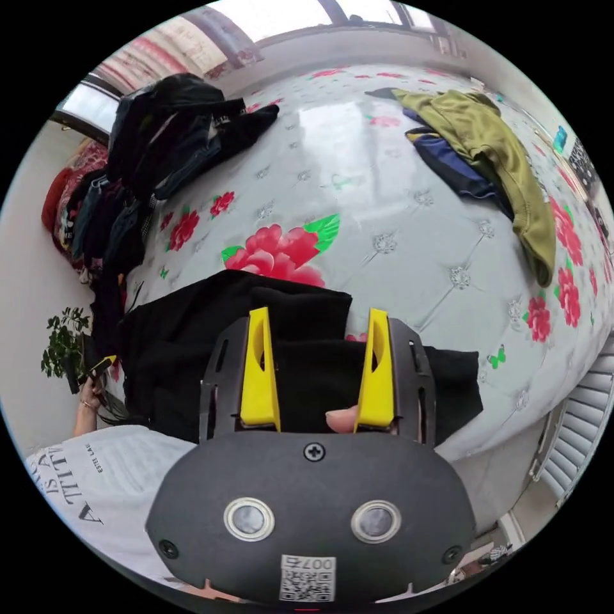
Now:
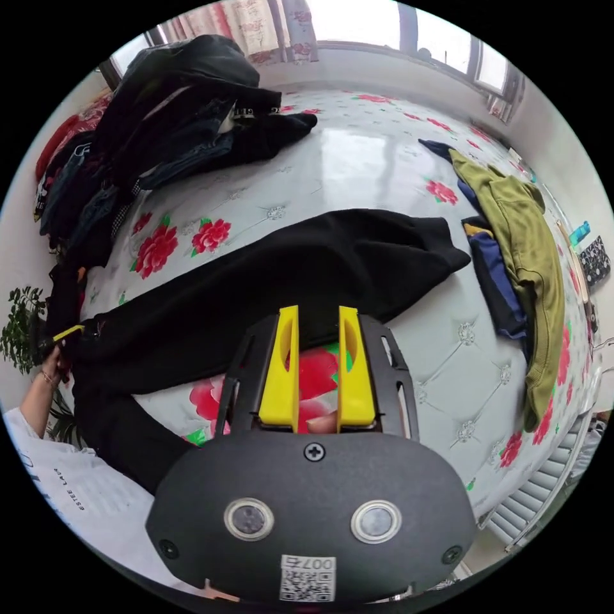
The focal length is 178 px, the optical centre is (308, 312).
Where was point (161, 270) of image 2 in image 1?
[191, 238]
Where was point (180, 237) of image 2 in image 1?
[200, 214]
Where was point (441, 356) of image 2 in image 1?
[406, 220]
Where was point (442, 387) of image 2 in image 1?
[416, 242]
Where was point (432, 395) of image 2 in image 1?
[408, 249]
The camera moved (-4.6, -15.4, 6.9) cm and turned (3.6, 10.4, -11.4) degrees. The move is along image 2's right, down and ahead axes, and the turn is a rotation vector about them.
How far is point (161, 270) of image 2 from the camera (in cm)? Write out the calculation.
In image 1: (191, 238)
Lens distortion: too large to triangulate
Depth by eye ≈ 27.6 cm
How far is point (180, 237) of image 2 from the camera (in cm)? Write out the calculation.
In image 1: (200, 214)
Lens distortion: too large to triangulate
Depth by eye ≈ 29.1 cm
